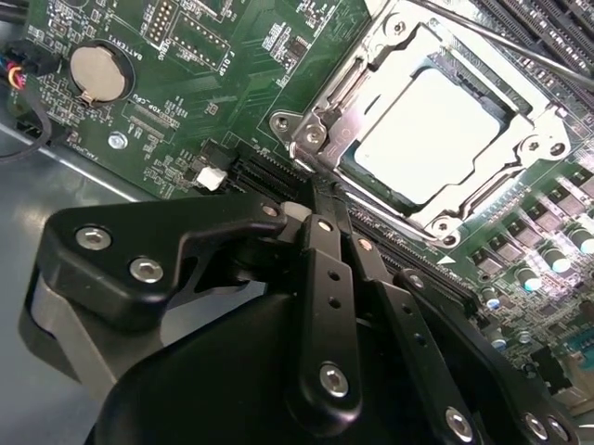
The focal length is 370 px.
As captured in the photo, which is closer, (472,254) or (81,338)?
(81,338)

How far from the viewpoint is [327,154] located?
0.473 ft

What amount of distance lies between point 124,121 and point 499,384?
15.5 centimetres

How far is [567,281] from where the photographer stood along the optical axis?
179 mm

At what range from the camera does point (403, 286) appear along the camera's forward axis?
11.4cm

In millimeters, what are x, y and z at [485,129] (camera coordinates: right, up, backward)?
(70, 34, -135)

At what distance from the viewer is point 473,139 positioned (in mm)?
137

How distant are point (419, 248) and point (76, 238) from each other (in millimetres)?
145

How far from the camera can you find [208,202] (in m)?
0.10

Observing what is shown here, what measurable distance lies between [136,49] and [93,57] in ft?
0.05

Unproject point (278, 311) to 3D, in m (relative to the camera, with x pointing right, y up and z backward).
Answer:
(-0.004, -0.020, -0.082)

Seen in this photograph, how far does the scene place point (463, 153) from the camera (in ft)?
0.46

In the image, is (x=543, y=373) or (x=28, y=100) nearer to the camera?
(x=28, y=100)

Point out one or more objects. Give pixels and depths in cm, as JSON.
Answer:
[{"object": "cover", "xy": [436, 120], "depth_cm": 13.3}]

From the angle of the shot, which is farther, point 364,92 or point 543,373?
point 543,373

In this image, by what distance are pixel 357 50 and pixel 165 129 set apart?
3.19 inches

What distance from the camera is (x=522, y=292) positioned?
0.18m

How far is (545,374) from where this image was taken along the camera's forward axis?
7.88 inches
